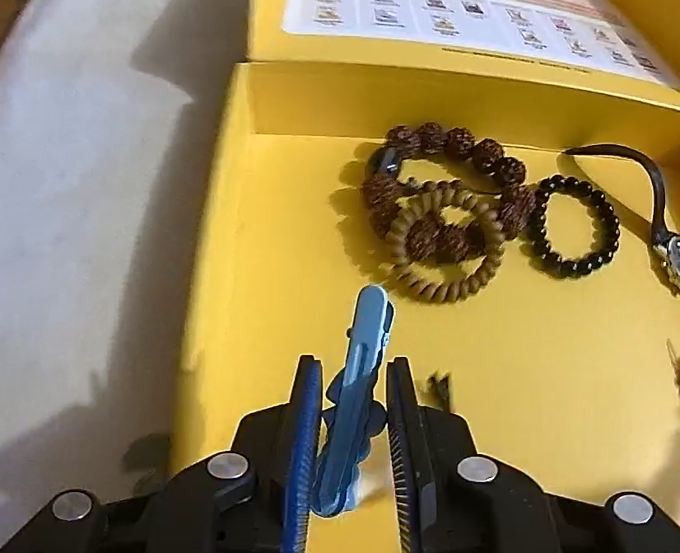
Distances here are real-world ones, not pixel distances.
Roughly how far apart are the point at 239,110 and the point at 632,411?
25.2 cm

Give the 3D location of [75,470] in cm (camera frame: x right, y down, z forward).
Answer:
(-11.9, 8.9, 19.6)

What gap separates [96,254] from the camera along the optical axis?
23.8 cm

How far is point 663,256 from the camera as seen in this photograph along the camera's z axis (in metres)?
0.265

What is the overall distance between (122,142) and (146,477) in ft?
0.594

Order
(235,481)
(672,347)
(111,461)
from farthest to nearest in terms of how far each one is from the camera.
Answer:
(672,347)
(111,461)
(235,481)

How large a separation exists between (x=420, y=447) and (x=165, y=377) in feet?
0.528

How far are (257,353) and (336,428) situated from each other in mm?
123

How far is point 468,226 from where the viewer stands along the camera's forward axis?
25.4 cm

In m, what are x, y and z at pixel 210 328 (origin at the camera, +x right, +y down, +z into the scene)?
(-0.051, 0.021, 0.196)

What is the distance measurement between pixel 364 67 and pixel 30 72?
0.246 metres

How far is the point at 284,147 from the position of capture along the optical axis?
11.47 inches

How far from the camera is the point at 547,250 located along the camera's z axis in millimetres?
256

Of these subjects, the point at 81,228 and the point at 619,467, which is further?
the point at 81,228

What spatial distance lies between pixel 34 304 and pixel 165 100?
141 mm

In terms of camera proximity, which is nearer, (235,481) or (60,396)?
(235,481)

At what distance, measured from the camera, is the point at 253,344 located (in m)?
0.232

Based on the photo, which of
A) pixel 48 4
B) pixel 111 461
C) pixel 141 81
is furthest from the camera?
pixel 48 4

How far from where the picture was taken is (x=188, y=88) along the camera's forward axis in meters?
0.284

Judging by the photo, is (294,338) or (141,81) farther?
(141,81)

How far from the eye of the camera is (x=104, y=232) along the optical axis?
0.796 ft

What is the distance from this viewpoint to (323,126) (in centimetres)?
29.1

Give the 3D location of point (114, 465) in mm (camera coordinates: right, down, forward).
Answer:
(-99, 84, 199)
